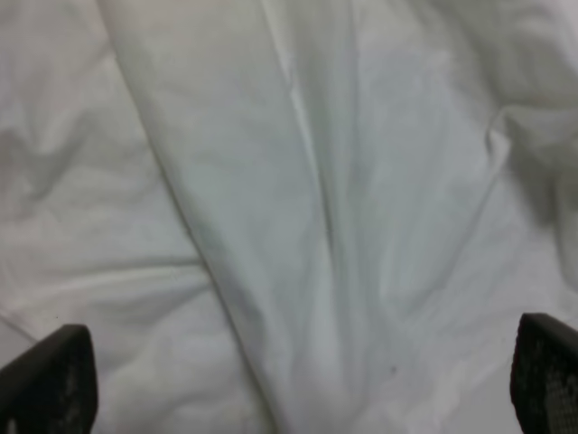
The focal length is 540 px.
Q: Along the viewing direction, how far away is the point at (314, 206)? Round it.
A: 28 cm
Q: Need the closer of the point at (357, 343) and the point at (534, 333) to the camera.
A: the point at (534, 333)
Q: Find the distance between the point at (311, 186) and the point at (534, 333). Round it.
A: 18 cm
Q: How far is the point at (35, 191) from me, looking through this camera? Round it.
A: 26 cm
Q: Tell me the distance from the camera to the point at (445, 23). Round it.
A: 29 cm
Q: From the camera, how far is the point at (129, 322)? Round it.
A: 27 cm
